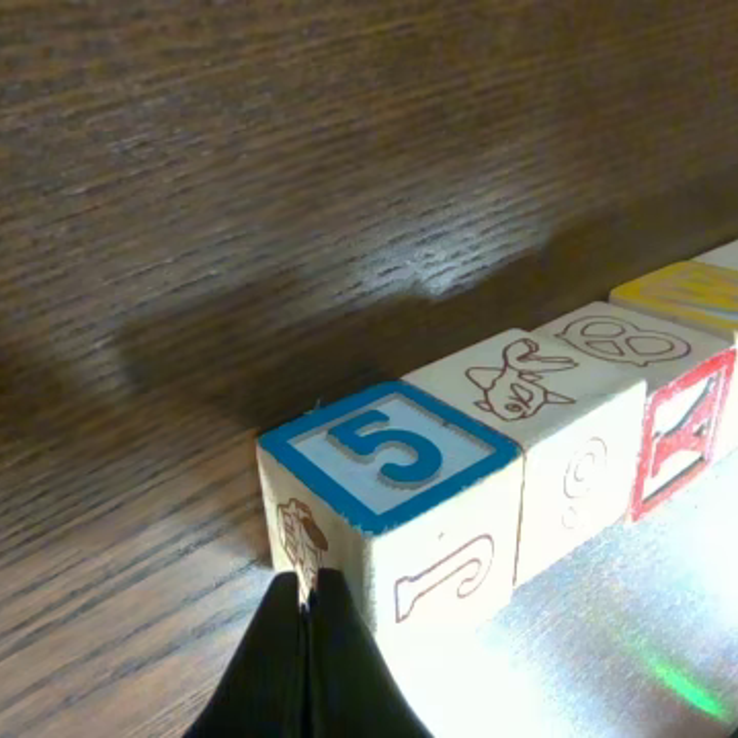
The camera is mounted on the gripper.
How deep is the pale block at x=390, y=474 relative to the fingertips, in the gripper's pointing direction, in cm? 0.8 cm
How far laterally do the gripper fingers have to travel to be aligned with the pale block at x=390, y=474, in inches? right 0.5 in
